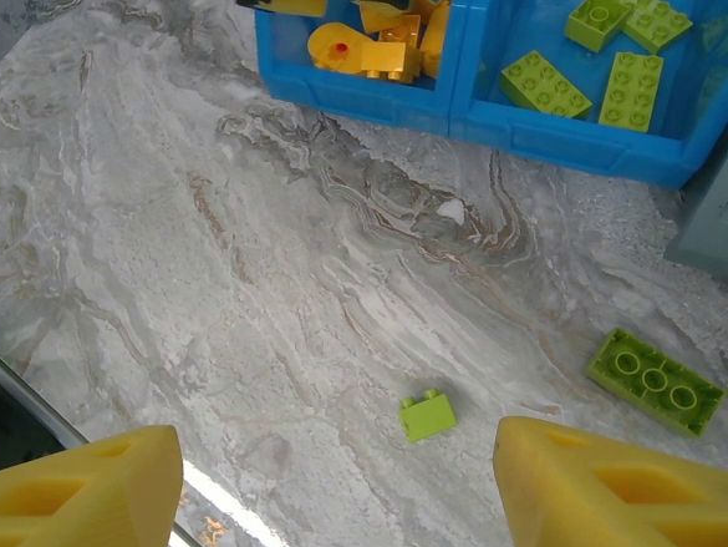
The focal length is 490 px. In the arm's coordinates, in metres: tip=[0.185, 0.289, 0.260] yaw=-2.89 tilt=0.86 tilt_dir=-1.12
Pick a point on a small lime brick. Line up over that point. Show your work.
Small lime brick: pixel (427, 414)
Spot straight below the gripper: (422, 455)
Offset right in the picture ≈ 0.007 m
Offset up in the picture ≈ 0.023 m
Picture right, in the arm's axes = (cos(yaw), sin(yaw)) = (cos(-2.89), sin(-2.89)) = (-0.969, -0.249)
Picture up, in the arm's axes = (-sin(yaw), cos(yaw)) = (0.249, -0.969)
Move = offset right × picture right + offset up × picture up = 0.007 × (-0.969, -0.249) + 0.023 × (0.249, -0.969) = (-0.001, -0.024) m
Goal = tip + move = (0.185, 0.289) + (-0.001, -0.024) = (0.184, 0.265) m
Length of the move = √((-0.001)² + (-0.024)²) = 0.024 m
Lined up already (within 0.02 m)? 0.024 ≥ 0.02, so no
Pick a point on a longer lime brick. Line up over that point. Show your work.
Longer lime brick: pixel (653, 381)
Spot straight below the gripper: (422, 455)
Offset right in the picture ≈ 0.141 m
Offset up in the picture ≈ 0.037 m
Picture right, in the arm's axes = (cos(yaw), sin(yaw)) = (cos(-2.89), sin(-2.89)) = (-0.969, -0.249)
Picture up, in the arm's axes = (-sin(yaw), cos(yaw)) = (0.249, -0.969)
Move = offset right × picture right + offset up × picture up = 0.141 × (-0.969, -0.249) + 0.037 × (0.249, -0.969) = (-0.127, -0.071) m
Goal = tip + move = (0.185, 0.289) + (-0.127, -0.071) = (0.058, 0.218) m
Length of the move = √((-0.127)² + (-0.071)²) = 0.145 m
Lined up already (within 0.02 m)? 0.145 ≥ 0.02, so no
